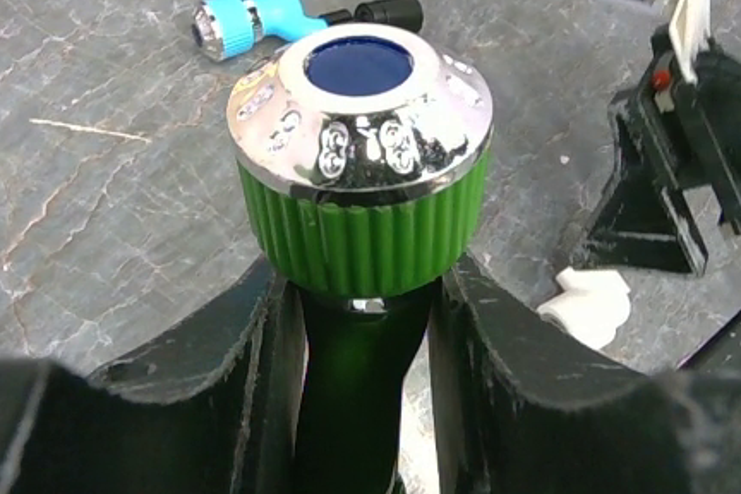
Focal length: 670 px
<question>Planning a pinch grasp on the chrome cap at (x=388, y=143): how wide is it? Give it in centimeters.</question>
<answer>3.8 cm</answer>
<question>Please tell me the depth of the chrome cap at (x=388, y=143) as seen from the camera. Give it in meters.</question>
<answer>0.086 m or so.</answer>
